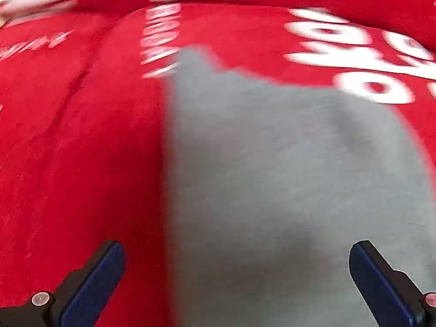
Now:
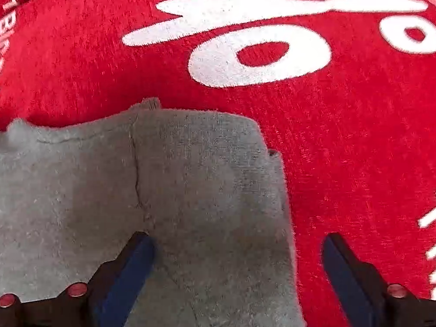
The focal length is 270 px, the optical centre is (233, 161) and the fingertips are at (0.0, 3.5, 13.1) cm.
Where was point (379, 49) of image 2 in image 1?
[433, 100]
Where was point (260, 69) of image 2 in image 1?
[376, 96]
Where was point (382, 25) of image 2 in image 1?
[433, 87]
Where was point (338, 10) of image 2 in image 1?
[409, 74]
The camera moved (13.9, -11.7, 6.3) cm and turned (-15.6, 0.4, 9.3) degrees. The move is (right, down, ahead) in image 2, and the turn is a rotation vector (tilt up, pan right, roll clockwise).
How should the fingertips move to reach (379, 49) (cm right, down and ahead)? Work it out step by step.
In image 1: (433, 100)
Lens distortion: too large to triangulate
Estimated depth ≈ 22.3 cm
Right of the camera ≈ 14.5 cm
Down from the camera ≈ -11.2 cm
Offset = (right, down, depth) − fingertips = (14.5, -11.2, 22.3) − (0.0, 3.5, 13.1) = (14.5, -14.7, 9.2) cm
Between the fingers? no
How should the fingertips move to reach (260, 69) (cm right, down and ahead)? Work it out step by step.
In image 1: (376, 96)
Lens distortion: too large to triangulate
Estimated depth ≈ 20.2 cm
Right of the camera ≈ 2.1 cm
Down from the camera ≈ -7.2 cm
Offset = (right, down, depth) − fingertips = (2.1, -7.2, 20.2) − (0.0, 3.5, 13.1) = (2.1, -10.7, 7.1) cm
Between the fingers? no
